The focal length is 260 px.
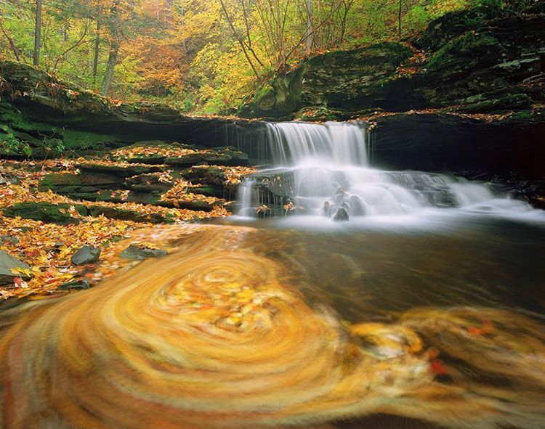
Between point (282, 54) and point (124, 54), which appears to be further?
point (124, 54)

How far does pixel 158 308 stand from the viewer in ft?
8.55

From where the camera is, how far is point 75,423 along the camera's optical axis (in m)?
1.39

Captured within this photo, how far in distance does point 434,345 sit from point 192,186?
24.2 ft

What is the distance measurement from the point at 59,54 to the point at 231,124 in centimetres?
1026

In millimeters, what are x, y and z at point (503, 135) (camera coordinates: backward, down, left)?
(-9055, -2756, -8028)

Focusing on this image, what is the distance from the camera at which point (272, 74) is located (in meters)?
15.1

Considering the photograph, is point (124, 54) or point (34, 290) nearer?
point (34, 290)

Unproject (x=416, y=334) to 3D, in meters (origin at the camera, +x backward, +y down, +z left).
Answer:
(-2.21, 1.02, -1.22)

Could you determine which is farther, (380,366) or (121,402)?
(380,366)

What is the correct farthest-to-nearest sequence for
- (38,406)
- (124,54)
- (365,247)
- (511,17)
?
(124,54)
(511,17)
(365,247)
(38,406)

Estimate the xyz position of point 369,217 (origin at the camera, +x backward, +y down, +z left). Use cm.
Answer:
(-747, 8, -278)

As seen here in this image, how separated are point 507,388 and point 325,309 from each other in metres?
1.40

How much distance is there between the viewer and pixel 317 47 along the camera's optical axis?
49.9ft

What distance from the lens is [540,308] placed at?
2.71 meters

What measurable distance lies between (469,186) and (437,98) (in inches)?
160

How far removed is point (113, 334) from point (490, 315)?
347 cm

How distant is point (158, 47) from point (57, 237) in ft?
80.4

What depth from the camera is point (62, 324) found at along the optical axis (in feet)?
7.45

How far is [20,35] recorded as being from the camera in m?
11.4

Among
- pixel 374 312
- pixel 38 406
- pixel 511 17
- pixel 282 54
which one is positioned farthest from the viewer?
pixel 282 54

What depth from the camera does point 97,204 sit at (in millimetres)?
6445

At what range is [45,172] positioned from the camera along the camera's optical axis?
743cm
